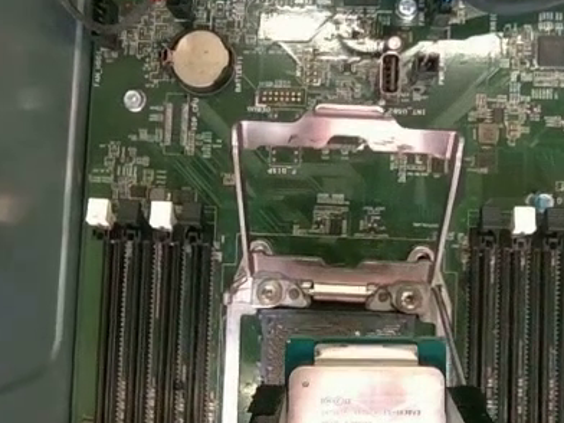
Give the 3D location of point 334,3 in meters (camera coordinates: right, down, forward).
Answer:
(0.019, -0.073, 0.198)

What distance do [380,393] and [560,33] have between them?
0.445ft

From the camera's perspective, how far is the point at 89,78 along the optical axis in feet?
0.678

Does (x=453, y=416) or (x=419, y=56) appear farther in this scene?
(x=419, y=56)

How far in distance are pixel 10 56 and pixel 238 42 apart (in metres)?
0.073

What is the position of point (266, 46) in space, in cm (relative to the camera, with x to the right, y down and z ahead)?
(-0.5, -5.8, 20.0)

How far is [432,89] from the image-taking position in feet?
0.633

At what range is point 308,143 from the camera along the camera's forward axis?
194 mm

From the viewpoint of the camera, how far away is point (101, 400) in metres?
0.200

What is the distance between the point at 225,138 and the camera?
200 millimetres

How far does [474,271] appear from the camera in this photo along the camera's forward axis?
0.615 ft

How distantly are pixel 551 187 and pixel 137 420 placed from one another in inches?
6.33

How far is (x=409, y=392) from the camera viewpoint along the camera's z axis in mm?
156

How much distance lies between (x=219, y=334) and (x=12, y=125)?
9.1 cm

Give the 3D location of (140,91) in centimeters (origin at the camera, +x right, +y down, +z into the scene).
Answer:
(-4.9, -4.2, 20.3)

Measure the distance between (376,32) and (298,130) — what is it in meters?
0.044

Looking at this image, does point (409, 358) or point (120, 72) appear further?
point (120, 72)

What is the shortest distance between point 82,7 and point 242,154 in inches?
2.92

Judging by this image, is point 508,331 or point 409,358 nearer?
point 409,358

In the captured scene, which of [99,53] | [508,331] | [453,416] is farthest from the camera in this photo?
[99,53]

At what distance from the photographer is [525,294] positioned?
0.184m

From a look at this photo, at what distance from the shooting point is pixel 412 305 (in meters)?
0.187

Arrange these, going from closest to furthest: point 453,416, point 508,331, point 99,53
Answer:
point 453,416, point 508,331, point 99,53
